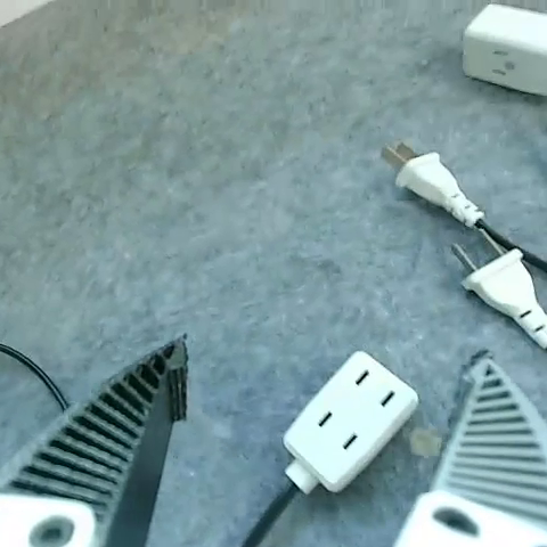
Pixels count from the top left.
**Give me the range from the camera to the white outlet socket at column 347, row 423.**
19.6 centimetres

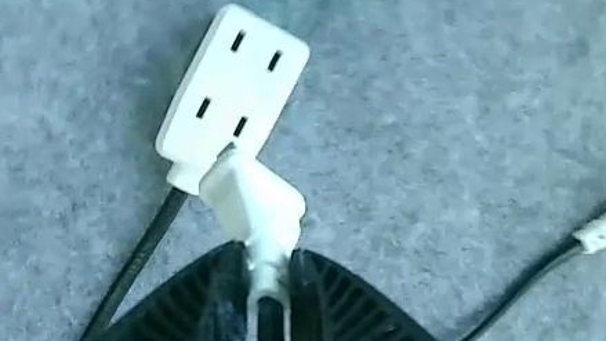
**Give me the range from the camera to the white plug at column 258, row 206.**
13.6 centimetres

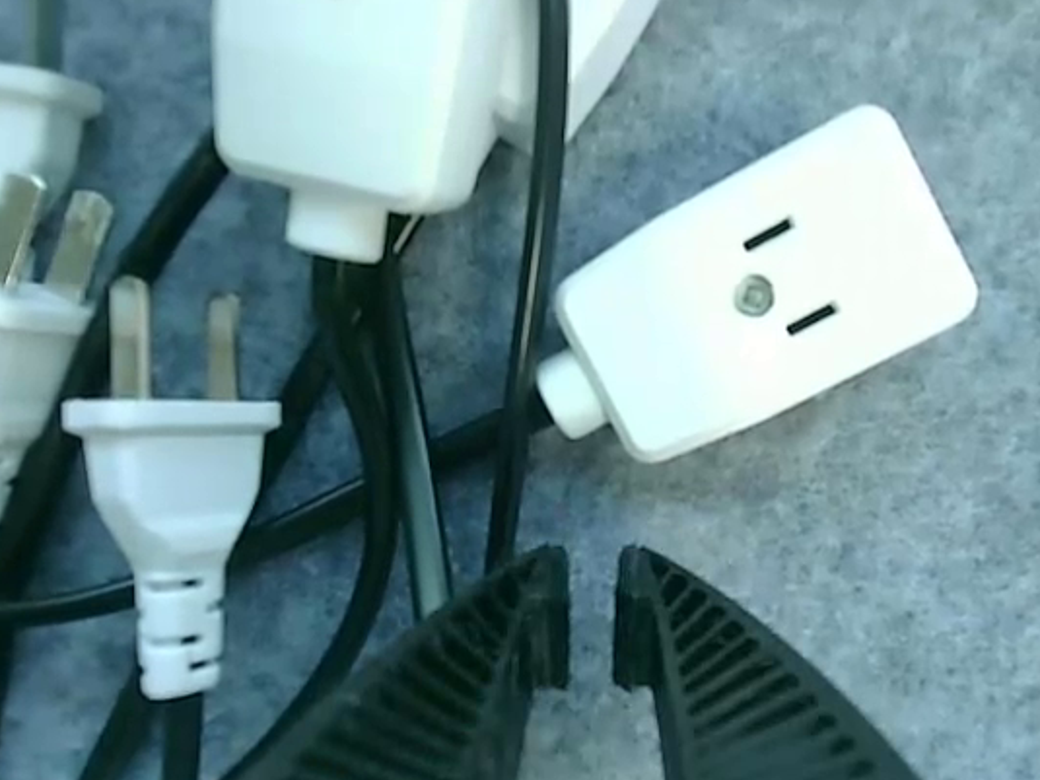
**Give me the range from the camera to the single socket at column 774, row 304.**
11.3 centimetres

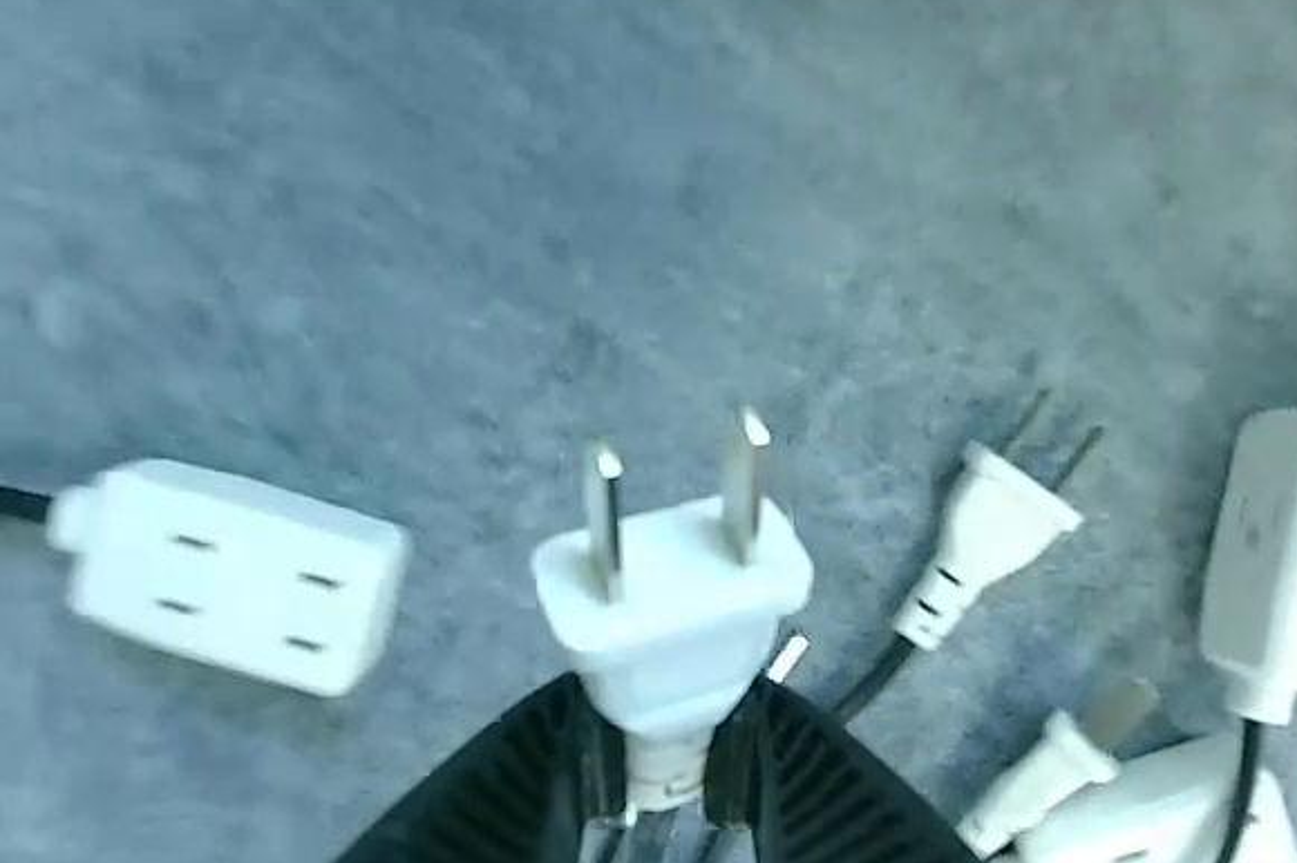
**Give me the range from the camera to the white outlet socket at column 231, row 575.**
17.0 centimetres

